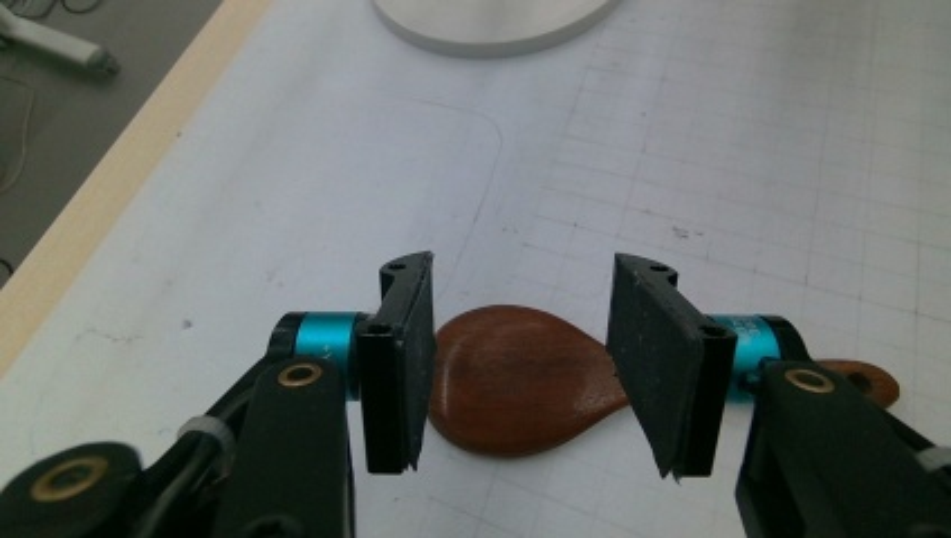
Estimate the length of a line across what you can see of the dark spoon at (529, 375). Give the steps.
True size ≈ 6.7 cm
Opposite edges: (529, 310), (529, 453)
Size in the image = 453 − 310 = 143 px
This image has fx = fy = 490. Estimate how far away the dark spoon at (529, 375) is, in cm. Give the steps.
Depth = focal length × true size ÷ size in the image = 490 × 6.7 ÷ 143 = 23.0 cm
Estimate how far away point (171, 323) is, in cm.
28.2
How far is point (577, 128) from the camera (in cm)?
30.0
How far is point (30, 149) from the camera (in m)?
1.283
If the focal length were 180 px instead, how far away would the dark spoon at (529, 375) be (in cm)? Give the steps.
Depth = focal length × true size ÷ size in the image = 180 × 6.7 ÷ 143 = 8.4 cm
